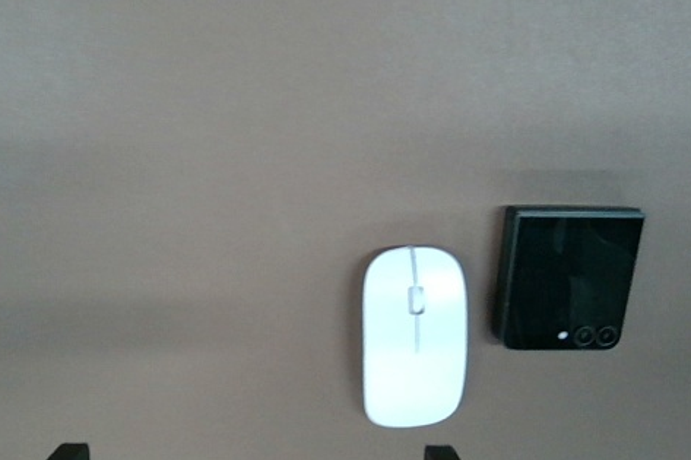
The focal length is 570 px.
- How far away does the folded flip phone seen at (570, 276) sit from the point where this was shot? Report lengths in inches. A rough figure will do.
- 12 inches
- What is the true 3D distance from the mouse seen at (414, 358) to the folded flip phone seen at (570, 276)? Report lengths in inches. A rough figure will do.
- 4 inches
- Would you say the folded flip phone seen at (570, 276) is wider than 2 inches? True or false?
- True
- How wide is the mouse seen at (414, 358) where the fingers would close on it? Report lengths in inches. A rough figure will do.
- 2 inches
